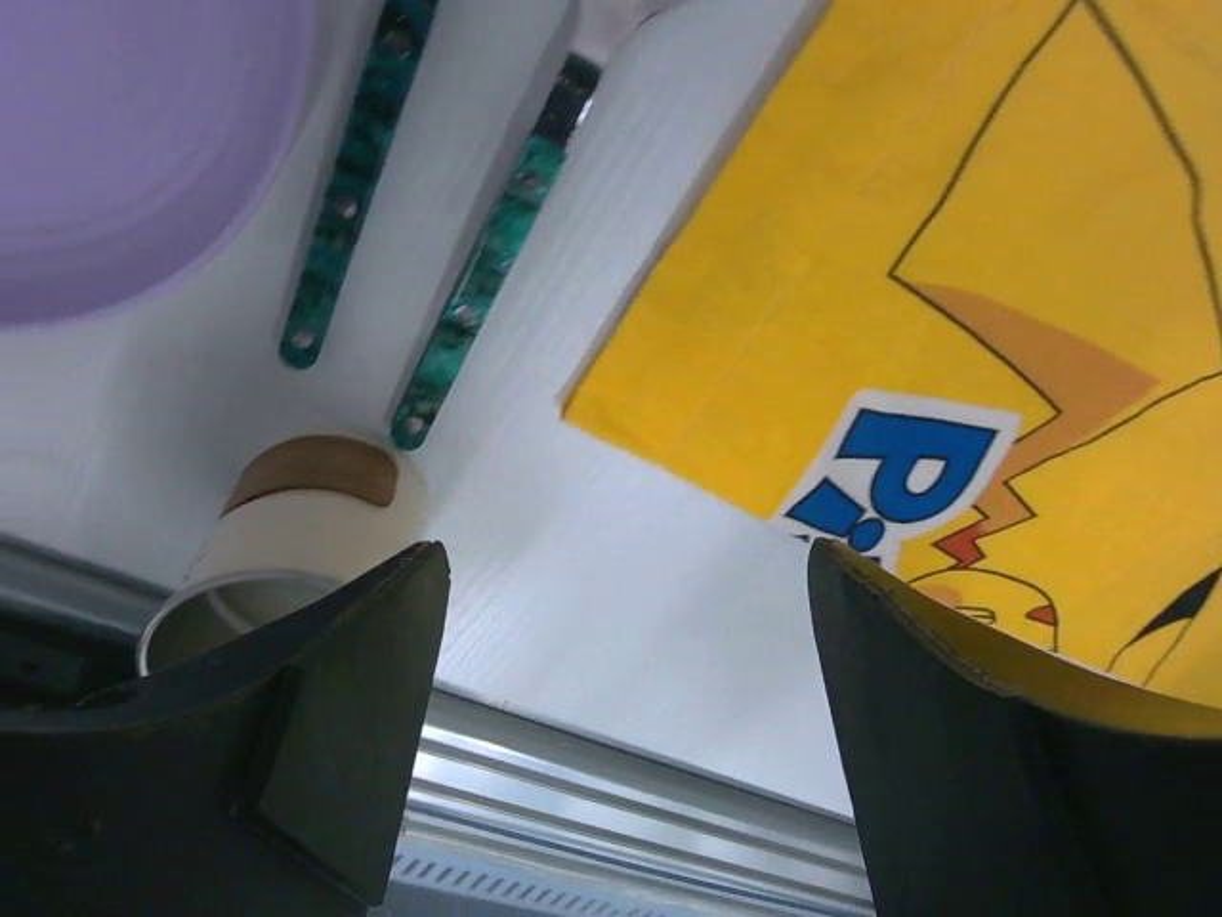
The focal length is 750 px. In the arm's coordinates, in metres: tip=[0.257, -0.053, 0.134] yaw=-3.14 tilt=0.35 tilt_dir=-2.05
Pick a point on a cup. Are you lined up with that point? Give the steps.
Cup: pixel (289, 545)
Spot straight below the gripper: (570, 329)
Offset right in the picture ≈ -0.085 m
Offset up in the picture ≈ -0.032 m
Picture right, in the arm's axes = (cos(yaw), sin(yaw)) = (cos(-3.14), sin(-3.14)) = (-1.000, -0.002)
Picture up, in the arm's axes = (-sin(yaw), cos(yaw)) = (0.002, -1.000)
Move = offset right * picture right + offset up * picture up = -0.085 * (-1.000, -0.002) + (-0.032) * (0.002, -1.000) = (0.085, 0.032) m
New position = tip + move = (0.257, -0.053) + (0.085, 0.032) = (0.342, -0.021) m
Length of the move = sqrt(0.085^2 + 0.032^2) = 0.091 m
Lined up (within 0.02 m)? 0.091 >= 0.02, so no
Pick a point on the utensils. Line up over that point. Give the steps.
Utensils: pixel (480, 287)
Spot straight below the gripper: (570, 329)
Offset right in the picture ≈ -0.027 m
Offset up in the picture ≈ 0.018 m
Picture right, in the arm's axes = (cos(yaw), sin(yaw)) = (cos(-3.14), sin(-3.14)) = (-1.000, -0.002)
Picture up, in the arm's axes = (-sin(yaw), cos(yaw)) = (0.002, -1.000)
Move = offset right * picture right + offset up * picture up = -0.027 * (-1.000, -0.002) + 0.018 * (0.002, -1.000) = (0.027, -0.018) m
New position = tip + move = (0.257, -0.053) + (0.027, -0.018) = (0.284, -0.071) m
Length of the move = sqrt(0.027^2 + (-0.018)^2) = 0.032 m
Lined up already (within 0.02 m)? 0.032 >= 0.02, so no
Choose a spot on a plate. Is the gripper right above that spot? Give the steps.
Plate: pixel (134, 155)
Spot straight below the gripper: (570, 329)
Offset right in the picture ≈ -0.118 m
Offset up in the picture ≈ 0.060 m
Picture right, in the arm's axes = (cos(yaw), sin(yaw)) = (cos(-3.14), sin(-3.14)) = (-1.000, -0.002)
Picture up, in the arm's axes = (-sin(yaw), cos(yaw)) = (0.002, -1.000)
Move = offset right * picture right + offset up * picture up = -0.118 * (-1.000, -0.002) + 0.060 * (0.002, -1.000) = (0.118, -0.060) m
New position = tip + move = (0.257, -0.053) + (0.118, -0.060) = (0.375, -0.113) m
Length of the move = sqrt(0.118^2 + (-0.060)^2) = 0.132 m
Lined up (within 0.02 m)? 0.132 >= 0.02, so no
